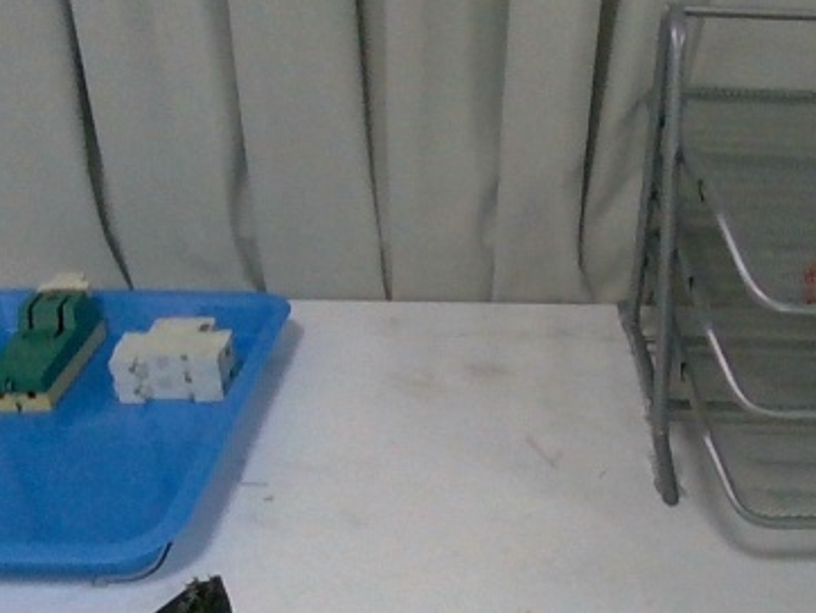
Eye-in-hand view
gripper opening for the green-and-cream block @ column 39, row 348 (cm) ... 5.3
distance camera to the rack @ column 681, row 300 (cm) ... 55.0
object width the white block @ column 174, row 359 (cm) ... 8.0
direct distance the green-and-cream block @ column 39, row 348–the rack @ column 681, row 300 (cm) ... 44.3
